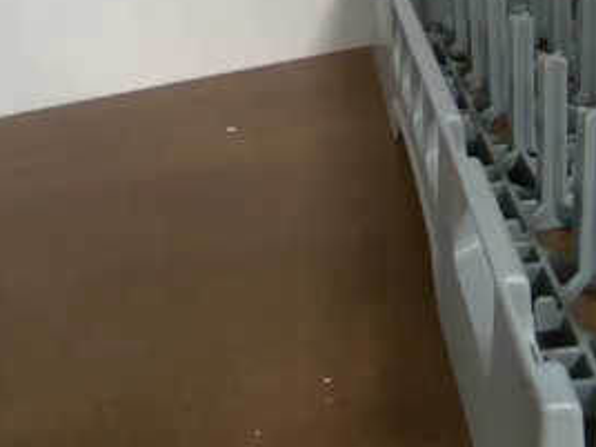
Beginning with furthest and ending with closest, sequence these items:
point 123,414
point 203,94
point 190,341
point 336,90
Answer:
point 203,94 → point 336,90 → point 190,341 → point 123,414

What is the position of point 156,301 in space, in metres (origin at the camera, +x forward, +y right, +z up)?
(0.385, -0.076, -0.041)

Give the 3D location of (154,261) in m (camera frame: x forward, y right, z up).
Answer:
(0.415, -0.083, -0.021)

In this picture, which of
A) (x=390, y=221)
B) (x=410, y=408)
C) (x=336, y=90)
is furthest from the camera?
(x=336, y=90)

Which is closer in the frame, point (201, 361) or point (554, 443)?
point (554, 443)

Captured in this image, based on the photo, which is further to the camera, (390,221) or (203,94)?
(203,94)

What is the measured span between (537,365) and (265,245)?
0.760 feet

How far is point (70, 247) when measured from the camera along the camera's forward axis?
440 mm

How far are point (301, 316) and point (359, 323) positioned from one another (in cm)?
2.9

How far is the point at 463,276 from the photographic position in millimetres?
262

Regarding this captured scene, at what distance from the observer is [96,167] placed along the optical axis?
51.7 cm

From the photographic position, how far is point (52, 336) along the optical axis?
376mm

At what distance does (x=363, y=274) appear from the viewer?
0.375 meters

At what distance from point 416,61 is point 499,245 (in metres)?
0.129

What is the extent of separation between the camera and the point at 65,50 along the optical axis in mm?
593

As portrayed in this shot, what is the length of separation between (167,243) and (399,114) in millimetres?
157

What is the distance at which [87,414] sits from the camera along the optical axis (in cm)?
32.9

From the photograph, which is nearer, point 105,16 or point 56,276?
point 56,276

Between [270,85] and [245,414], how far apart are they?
327mm

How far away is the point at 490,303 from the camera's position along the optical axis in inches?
9.43

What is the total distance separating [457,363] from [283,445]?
0.078 meters

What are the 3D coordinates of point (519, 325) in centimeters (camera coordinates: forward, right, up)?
(20.4, 5.9, -2.7)

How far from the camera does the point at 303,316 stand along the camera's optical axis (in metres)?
0.358
